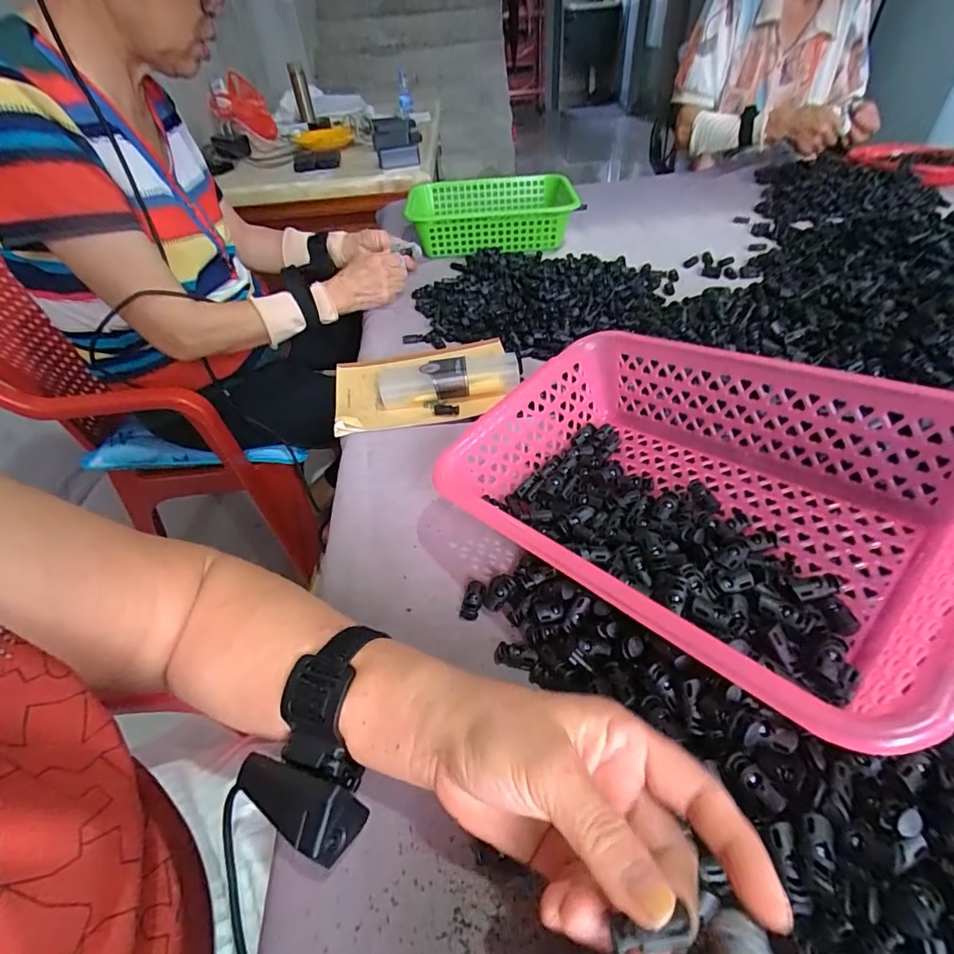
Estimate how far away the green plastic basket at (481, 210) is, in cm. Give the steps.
Endpoints: (404, 217), (581, 206)
Physical size: about 33.5 cm
Apparent size = sqrt((581 - 404)^2 + (217 - 206)^2) = 177 px
Focal length: about 490 px
Distance from the camera = focal length * physical size / apparent size = 490 * 33.5 / 177 = 92.7 cm
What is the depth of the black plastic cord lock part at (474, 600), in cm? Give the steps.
Endpoints: (478, 580), (467, 621)
Physical size: about 3.1 cm
Apparent size = sqrt((478 - 467)^2 + (621 - 580)^2) = 42 px
Distance from the camera = focal length * physical size / apparent size = 490 * 3.1 / 42 = 36.2 cm
